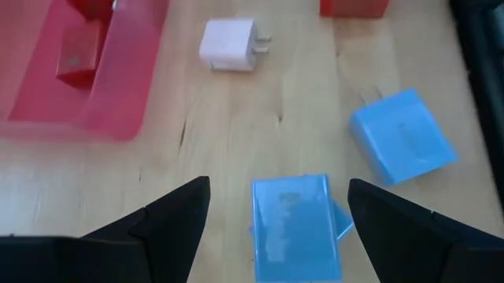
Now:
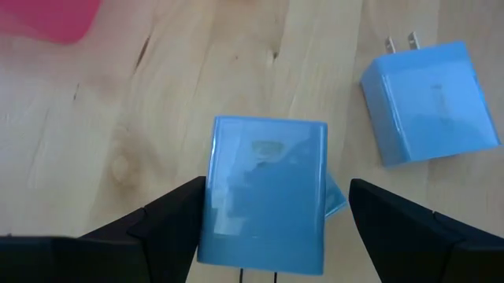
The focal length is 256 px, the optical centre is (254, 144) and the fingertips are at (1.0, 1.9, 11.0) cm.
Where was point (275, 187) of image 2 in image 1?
[299, 223]
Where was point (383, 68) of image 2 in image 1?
[361, 119]
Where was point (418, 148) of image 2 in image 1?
[398, 172]
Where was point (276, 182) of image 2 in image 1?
[299, 219]
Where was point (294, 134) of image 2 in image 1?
[306, 186]
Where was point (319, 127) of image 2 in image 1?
[322, 178]
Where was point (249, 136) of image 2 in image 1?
[275, 190]
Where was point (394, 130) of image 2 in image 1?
[378, 161]
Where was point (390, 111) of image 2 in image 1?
[372, 148]
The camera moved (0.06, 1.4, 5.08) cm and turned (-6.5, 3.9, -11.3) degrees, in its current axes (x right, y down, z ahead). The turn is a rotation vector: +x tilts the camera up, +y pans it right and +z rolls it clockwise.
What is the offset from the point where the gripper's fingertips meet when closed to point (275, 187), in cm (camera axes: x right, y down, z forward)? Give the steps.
Match in image 1: (299, 223)
Lens distortion: small
Corrected for the turn = (299, 223) rotated by (6.5, -3.9, 11.3) degrees = (267, 197)
Disparity in y = 197 - 187 = 10 px
Pixels from centre = 197 - 144 = 53 px
Depth = (focal length * move down - pixels from centre * move ahead) / disparity = (256 * 1.4 - 53 * 5.08) / 10 = (358.4 - 269.24) / 10 = 89.16 / 10 = 8.9 cm
Right of the camera = (x - centre x) * depth / focal length = (275 - 254) * 8.9 / 256 = 0.7 cm
Down from the camera = (y - centre y) * depth / focal length = (187 - 144) * 8.9 / 256 = 1.5 cm
Offset = (right, down, depth) - fingertips = (0.7, 1.5, 8.9) - (1.0, 1.9, 11.0) = (-0.3, -0.4, -2.1) cm
Would closing now pinch that exact spot? maybe
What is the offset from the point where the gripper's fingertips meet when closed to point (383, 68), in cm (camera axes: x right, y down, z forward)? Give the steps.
Match in image 1: (361, 119)
Lens distortion: small
Corrected for the turn = (361, 119) rotated by (6.5, -3.9, 11.3) degrees = (348, 110)
Disparity in y = 110 - 68 = 42 px
Pixels from centre = 110 - 144 = -34 px
Depth = (focal length * move down - pixels from centre * move ahead) / disparity = (256 * 1.4 - (-34) * 5.08) / 42 = (358.4 - (-172.72)) / 42 = 531.12 / 42 = 12.6 cm
Right of the camera = (x - centre x) * depth / focal length = (383 - 254) * 12.6 / 256 = 6.3 cm
Down from the camera = (y - centre y) * depth / focal length = (68 - 144) * 12.6 / 256 = -3.7 cm
Offset = (right, down, depth) - fingertips = (6.3, -3.7, 12.6) - (1.0, 1.9, 11.0) = (5.3, -5.6, 1.6) cm
Would closing now pinch that exact spot? no
